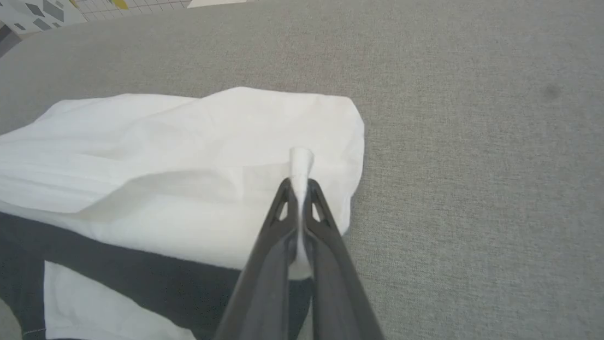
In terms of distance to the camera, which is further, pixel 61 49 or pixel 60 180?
pixel 61 49

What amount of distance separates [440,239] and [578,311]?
0.079 meters

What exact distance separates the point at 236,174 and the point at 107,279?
134 mm

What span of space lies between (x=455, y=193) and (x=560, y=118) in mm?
110

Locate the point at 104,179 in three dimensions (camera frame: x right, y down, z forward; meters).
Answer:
(-0.137, 0.007, 0.178)

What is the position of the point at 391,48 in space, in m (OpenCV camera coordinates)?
(0.089, -0.121, 0.268)

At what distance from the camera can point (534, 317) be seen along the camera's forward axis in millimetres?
152

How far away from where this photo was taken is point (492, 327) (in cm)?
15.3

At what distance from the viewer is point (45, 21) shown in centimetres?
110.6

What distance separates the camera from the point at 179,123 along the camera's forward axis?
0.215 m

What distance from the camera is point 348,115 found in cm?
21.1

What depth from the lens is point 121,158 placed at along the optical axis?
194 millimetres

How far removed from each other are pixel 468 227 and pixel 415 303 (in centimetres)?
5.9

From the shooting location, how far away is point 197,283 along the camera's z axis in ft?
0.604

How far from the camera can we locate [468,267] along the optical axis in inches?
6.60

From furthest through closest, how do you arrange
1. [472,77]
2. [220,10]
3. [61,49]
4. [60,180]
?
[61,49] → [220,10] → [472,77] → [60,180]

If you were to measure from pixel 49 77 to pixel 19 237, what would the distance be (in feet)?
0.912

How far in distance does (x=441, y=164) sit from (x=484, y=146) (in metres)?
0.036

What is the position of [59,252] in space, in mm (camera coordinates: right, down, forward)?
(-202, 69, 210)

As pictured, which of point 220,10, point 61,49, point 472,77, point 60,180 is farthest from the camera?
point 61,49

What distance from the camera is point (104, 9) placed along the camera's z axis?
3.278 ft

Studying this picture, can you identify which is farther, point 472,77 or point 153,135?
point 472,77

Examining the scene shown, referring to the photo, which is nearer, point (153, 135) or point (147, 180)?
point (147, 180)
